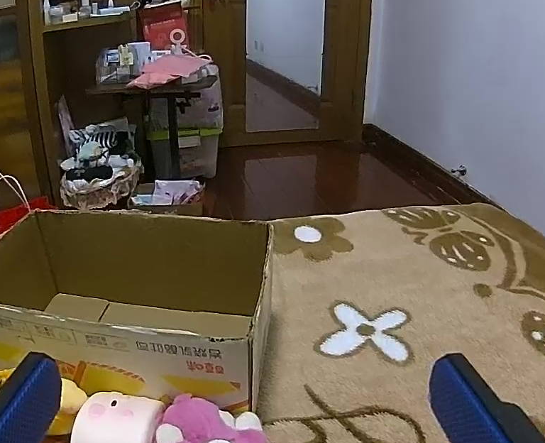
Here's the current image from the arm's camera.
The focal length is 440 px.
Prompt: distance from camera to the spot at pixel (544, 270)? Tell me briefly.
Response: I'd estimate 51.5 cm.

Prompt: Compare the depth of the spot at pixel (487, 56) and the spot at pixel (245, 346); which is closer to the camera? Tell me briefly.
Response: The spot at pixel (245, 346) is closest.

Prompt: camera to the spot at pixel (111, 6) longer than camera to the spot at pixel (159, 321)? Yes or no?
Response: yes

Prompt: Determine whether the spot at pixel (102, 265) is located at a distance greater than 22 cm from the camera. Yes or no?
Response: yes

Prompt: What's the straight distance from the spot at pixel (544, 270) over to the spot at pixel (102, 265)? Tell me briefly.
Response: Somewhere around 55.5 cm.

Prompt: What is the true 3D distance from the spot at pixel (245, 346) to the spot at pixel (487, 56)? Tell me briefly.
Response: ~161.0 cm

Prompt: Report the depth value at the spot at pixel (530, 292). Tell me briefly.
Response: 46.6 cm from the camera.

